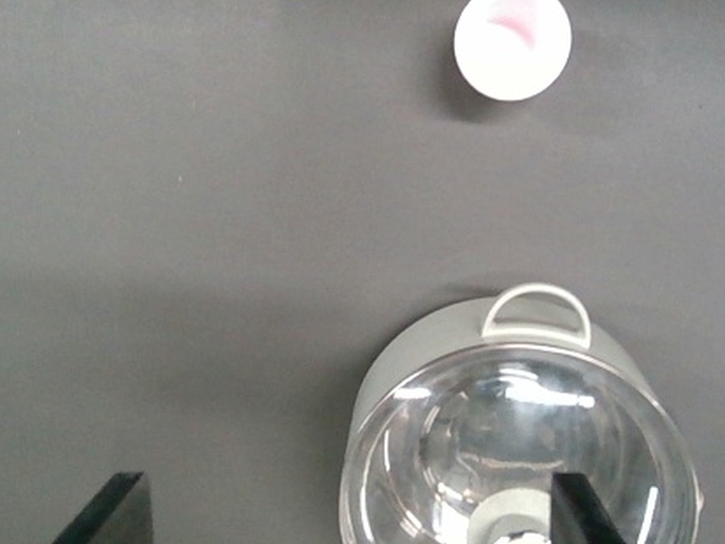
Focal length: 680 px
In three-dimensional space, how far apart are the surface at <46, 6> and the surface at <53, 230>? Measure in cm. 18.3 cm
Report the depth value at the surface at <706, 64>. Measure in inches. 20.2 in
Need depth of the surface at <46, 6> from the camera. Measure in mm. 547 mm
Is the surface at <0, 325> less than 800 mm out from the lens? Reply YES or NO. YES
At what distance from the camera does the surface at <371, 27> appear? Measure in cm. 53.0 cm
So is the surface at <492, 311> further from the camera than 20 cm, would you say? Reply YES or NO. YES
